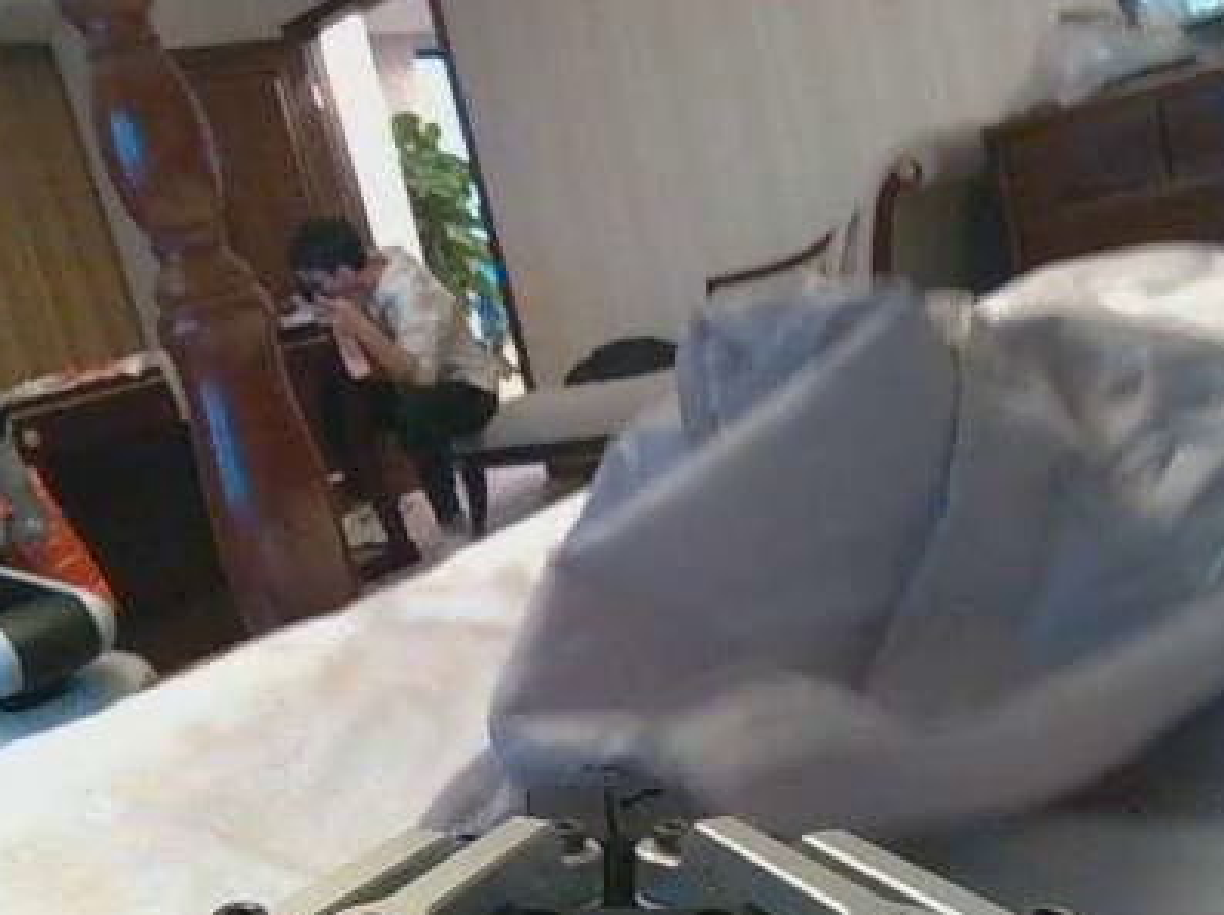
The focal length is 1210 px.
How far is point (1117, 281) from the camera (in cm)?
135.3
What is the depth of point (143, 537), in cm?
341.8
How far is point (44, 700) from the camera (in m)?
2.35
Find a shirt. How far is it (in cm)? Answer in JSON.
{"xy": [420, 315], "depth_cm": 385.1}
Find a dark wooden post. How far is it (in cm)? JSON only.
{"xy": [279, 534], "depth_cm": 92.7}
